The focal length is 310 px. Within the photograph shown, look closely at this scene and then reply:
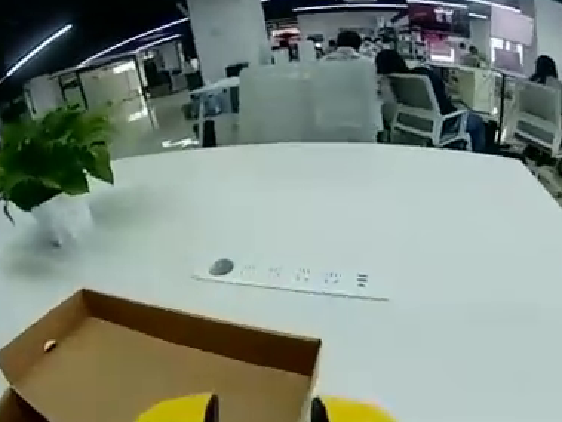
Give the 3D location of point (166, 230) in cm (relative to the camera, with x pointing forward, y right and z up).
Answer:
(59.0, -22.6, -3.5)

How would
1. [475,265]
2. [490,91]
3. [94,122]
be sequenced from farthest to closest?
[490,91]
[94,122]
[475,265]

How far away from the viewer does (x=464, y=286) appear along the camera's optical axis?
1.216 feet

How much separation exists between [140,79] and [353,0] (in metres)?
4.066

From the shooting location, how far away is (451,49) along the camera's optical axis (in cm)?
250.4

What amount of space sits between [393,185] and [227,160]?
0.472 meters

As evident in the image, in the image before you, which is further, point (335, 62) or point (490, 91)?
point (490, 91)

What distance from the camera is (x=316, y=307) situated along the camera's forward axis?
0.378 metres

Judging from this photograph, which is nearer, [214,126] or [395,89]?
[395,89]

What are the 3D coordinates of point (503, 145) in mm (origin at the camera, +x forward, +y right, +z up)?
(2590, 2302, 772)

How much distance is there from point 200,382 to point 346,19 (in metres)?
5.869

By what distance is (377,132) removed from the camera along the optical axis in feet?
3.044

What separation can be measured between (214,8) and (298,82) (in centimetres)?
475.2

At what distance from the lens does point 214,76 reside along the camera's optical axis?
4.963 metres

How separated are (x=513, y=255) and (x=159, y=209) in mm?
721

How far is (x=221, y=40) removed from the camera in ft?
15.485

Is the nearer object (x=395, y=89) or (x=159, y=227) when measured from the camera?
(x=159, y=227)

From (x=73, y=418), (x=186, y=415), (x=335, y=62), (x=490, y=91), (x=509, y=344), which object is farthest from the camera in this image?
(x=490, y=91)

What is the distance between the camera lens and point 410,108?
6.979 ft

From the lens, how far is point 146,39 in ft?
15.492

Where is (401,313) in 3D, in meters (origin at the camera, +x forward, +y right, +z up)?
(0.350, 0.151, -0.121)

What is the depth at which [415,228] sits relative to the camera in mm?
497

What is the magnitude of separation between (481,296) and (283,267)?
0.291 meters
